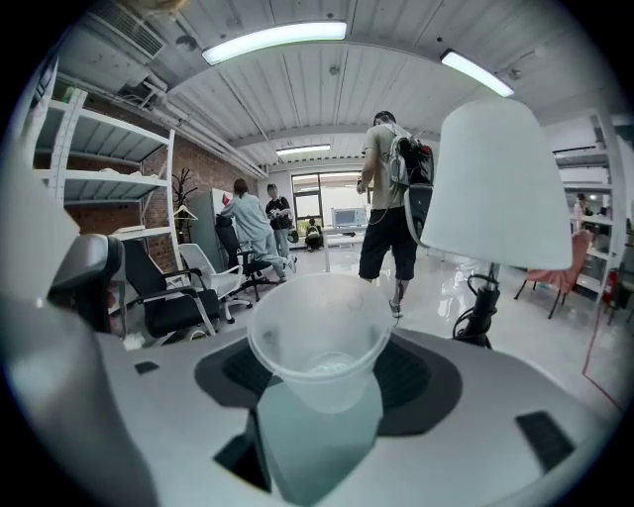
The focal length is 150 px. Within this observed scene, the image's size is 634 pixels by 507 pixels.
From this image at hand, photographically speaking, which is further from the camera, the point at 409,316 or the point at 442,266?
the point at 442,266

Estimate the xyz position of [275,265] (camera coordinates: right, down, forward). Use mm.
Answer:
(-695, 212, 2156)

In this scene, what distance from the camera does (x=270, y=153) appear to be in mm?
3613

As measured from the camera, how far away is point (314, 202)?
4.986 meters

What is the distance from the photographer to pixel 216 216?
180.4 cm

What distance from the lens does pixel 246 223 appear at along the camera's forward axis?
6.113ft

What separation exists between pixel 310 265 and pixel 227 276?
1.979 metres

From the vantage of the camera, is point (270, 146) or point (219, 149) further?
point (270, 146)

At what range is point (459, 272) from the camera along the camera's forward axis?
1.965 metres

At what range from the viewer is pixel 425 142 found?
9.240 feet

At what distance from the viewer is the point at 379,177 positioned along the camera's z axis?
101.5cm

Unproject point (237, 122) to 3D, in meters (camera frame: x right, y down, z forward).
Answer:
(-1.592, -2.416, 2.032)

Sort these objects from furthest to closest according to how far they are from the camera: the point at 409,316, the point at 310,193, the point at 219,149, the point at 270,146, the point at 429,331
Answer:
the point at 310,193, the point at 270,146, the point at 219,149, the point at 409,316, the point at 429,331

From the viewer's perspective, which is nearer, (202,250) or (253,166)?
(202,250)

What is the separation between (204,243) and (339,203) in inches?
165.12

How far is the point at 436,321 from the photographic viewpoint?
113.7 centimetres

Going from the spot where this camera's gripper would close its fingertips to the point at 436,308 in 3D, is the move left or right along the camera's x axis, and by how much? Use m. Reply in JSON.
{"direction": "right", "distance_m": 1.221}

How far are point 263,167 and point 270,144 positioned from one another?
5.352 ft

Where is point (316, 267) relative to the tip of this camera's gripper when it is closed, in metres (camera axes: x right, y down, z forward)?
(-0.119, 0.281, 2.943)

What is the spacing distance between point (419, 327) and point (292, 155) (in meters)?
4.902

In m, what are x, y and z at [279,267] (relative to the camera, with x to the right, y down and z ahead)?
(-0.642, 0.244, 2.183)

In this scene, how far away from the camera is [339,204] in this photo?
5012 mm

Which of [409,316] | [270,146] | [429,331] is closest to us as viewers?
[429,331]

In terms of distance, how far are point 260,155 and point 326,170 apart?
85.71 inches

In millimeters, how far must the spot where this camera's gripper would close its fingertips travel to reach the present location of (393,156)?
1173

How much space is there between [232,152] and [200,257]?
266.0cm

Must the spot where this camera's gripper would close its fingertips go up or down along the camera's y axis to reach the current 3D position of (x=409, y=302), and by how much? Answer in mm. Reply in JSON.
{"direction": "down", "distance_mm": 523}
